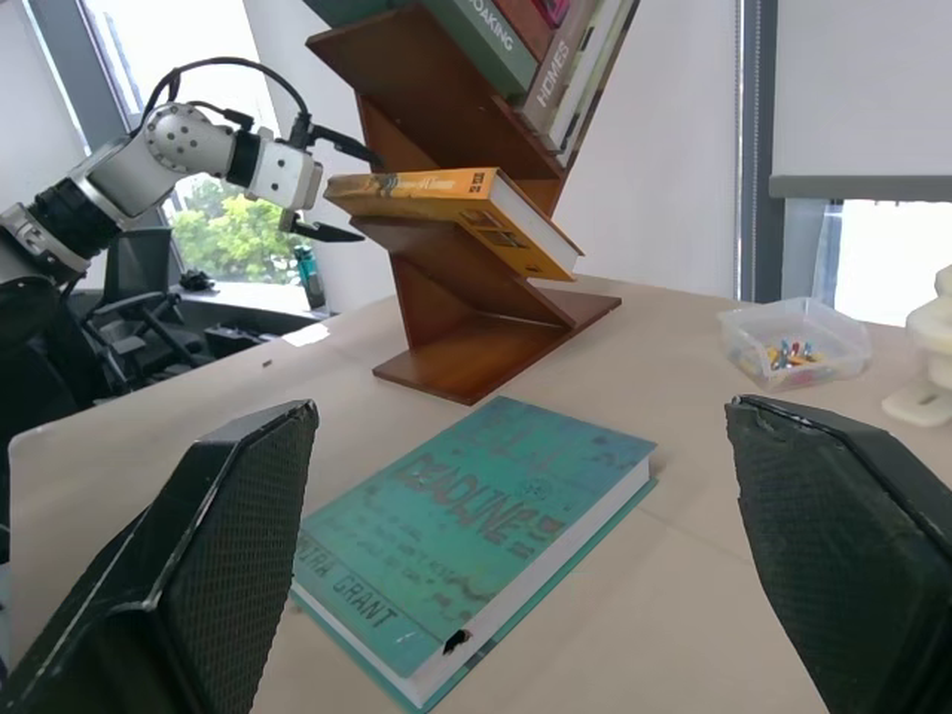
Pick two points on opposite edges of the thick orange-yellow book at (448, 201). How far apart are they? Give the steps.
Real size ~ 19.0 cm
Opposite edges: (370, 174), (573, 244)
Size in pixels = sqrt((573 - 370)**2 + (244 - 174)**2) = 215 px
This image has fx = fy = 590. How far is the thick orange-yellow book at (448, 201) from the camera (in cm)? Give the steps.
Distance = focal length * real size / size in pixels = 590 * 19.0 / 215 = 52.1 cm
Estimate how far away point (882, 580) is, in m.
0.06
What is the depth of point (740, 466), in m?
0.10
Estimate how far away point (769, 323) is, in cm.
56.4
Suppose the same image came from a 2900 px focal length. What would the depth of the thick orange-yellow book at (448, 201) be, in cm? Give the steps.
Distance = focal length * real size / size in pixels = 2900 * 19.0 / 215 = 256.3 cm
